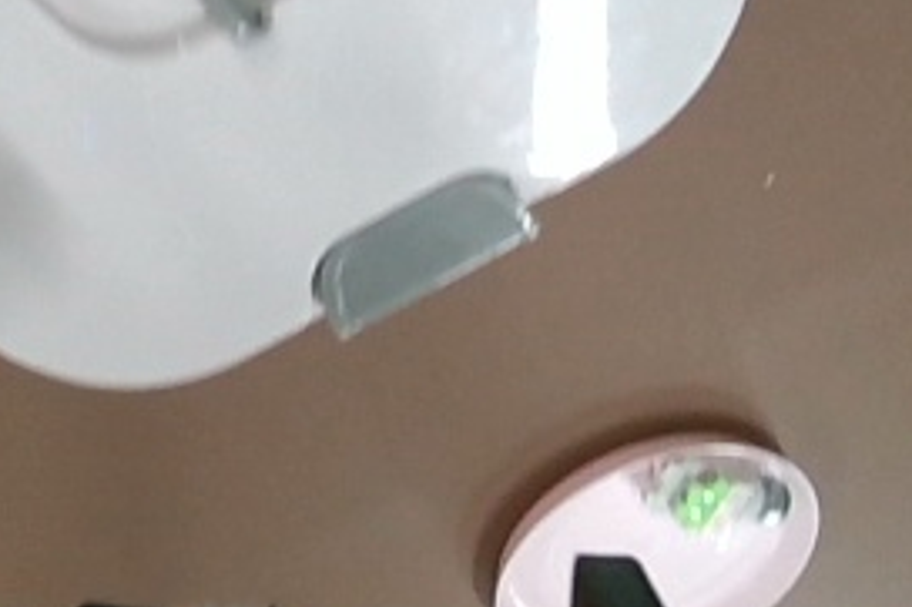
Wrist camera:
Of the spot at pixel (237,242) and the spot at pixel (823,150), the spot at pixel (823,150) is lower.
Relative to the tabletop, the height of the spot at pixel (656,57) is 15.4 cm.
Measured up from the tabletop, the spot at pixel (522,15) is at 15.2 cm.
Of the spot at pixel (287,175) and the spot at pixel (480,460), the spot at pixel (287,175) is higher.
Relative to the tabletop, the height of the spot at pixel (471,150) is 15.3 cm.
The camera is 42.7 cm above the tabletop.
